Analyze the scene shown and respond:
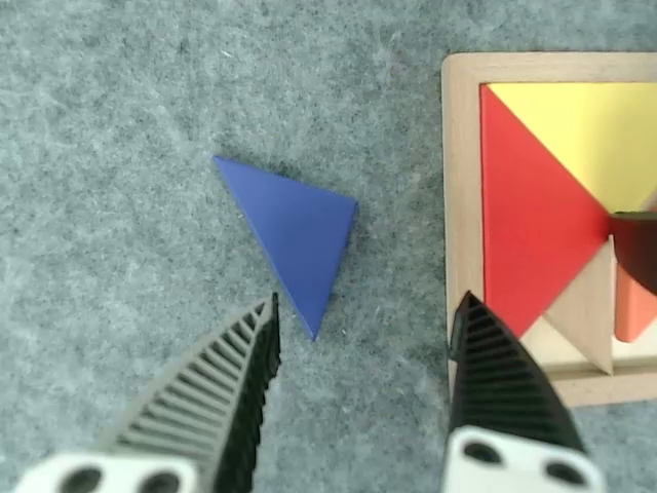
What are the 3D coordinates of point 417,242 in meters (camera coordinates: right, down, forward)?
(0.031, -0.002, 0.162)

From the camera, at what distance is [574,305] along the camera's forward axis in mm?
163

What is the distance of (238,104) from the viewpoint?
0.505 feet

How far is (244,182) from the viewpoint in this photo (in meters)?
0.145

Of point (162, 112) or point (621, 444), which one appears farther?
point (621, 444)

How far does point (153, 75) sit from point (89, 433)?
0.118m

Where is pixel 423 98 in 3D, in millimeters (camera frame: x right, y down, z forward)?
(33, -52, 161)

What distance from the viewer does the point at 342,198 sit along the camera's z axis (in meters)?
0.148

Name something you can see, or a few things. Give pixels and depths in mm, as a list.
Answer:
- blue triangle (293, 231): 147 mm
- grey mat (123, 123): 150 mm

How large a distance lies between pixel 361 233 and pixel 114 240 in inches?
3.19

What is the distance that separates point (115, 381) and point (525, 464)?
0.128 m

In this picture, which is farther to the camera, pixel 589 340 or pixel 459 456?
pixel 589 340

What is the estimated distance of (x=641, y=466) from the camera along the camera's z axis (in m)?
0.175

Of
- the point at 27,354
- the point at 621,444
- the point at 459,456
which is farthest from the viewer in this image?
the point at 621,444

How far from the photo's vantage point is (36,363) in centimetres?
14.8

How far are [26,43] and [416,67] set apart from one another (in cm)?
12.6

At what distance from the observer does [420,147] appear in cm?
16.1

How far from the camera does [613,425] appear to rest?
173 mm
